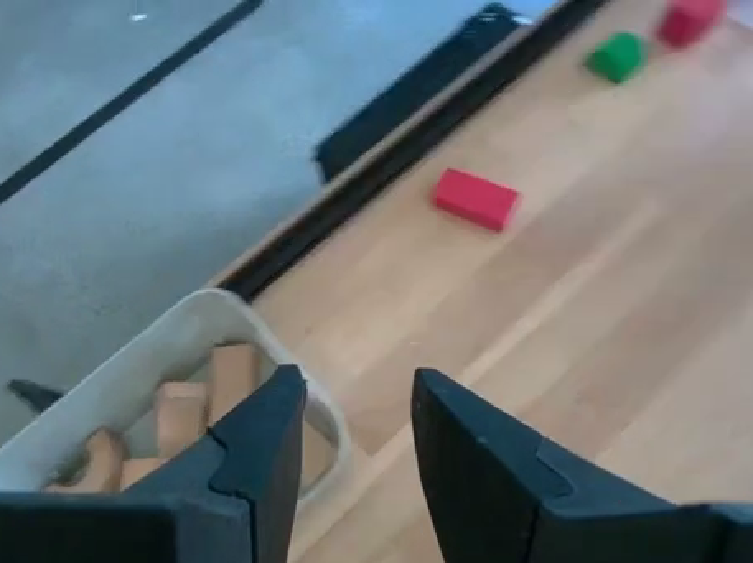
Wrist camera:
Q1. One person says the red block near (x=467, y=195) is left of the green block near (x=618, y=58) in the camera view; another says right. Which word did the correct person use: right or left?
A1. Left.

Q2. If the picture loses rows of pixels from its top, does the green block near (x=618, y=58) outlast the red block near (x=467, y=195)?
A2. No.

Q3. If one person said the green block near (x=618, y=58) is left of the red block near (x=467, y=195) and another said the red block near (x=467, y=195) is left of the green block near (x=618, y=58), which claim would be wrong, the first claim or the second claim?
A3. The first claim.

Q4. In top-left-origin pixel coordinates, is the y of the green block near (x=618, y=58) minus the y of the red block near (x=467, y=195) negative or positive?
A4. Negative.

